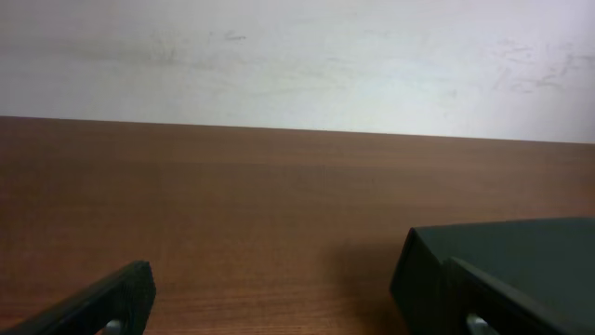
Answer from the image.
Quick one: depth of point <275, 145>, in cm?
around 56.5 cm
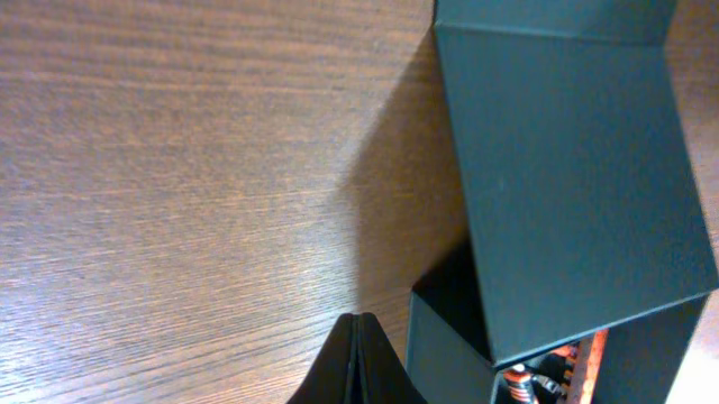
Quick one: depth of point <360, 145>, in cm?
around 20.4 cm
